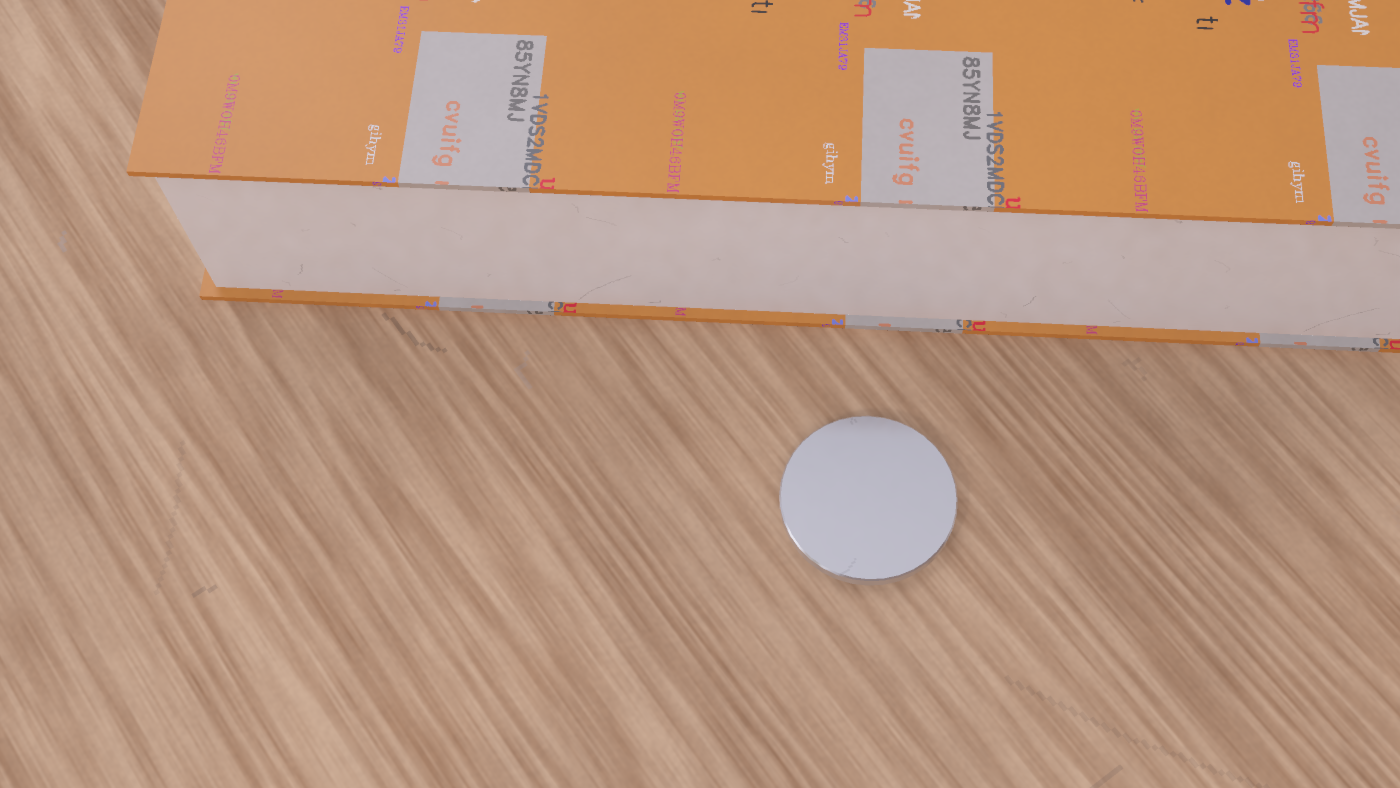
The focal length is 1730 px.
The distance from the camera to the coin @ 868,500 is 214 mm.
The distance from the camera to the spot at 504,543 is 214 mm.
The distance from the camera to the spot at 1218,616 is 209 mm.
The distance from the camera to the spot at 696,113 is 203 mm.
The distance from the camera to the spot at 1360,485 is 216 mm.
